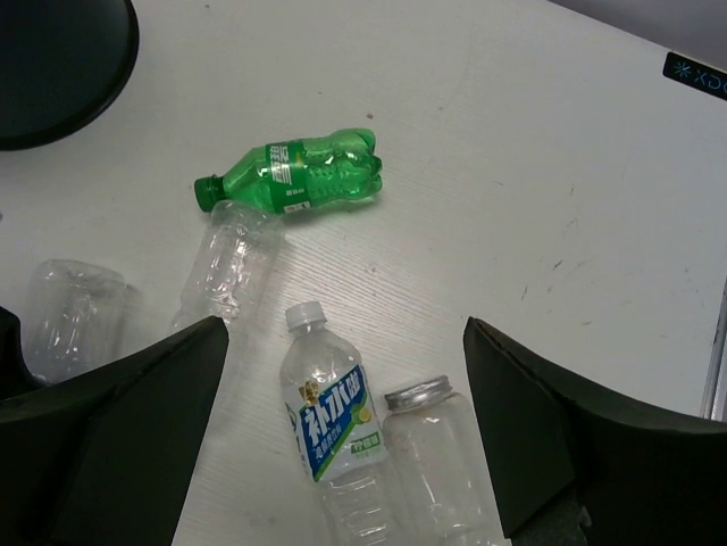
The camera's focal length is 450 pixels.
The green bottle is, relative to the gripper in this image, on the left.
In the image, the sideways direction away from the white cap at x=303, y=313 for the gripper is right.
